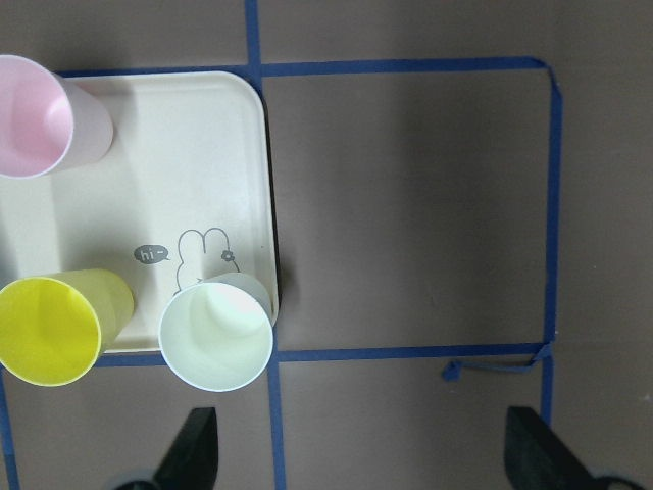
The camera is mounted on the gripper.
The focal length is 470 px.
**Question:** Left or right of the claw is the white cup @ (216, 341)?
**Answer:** left

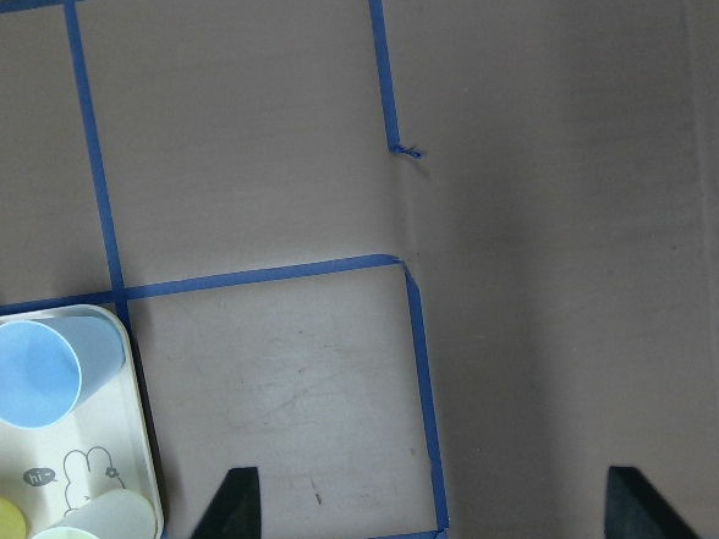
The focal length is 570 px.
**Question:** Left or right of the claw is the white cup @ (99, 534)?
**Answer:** left

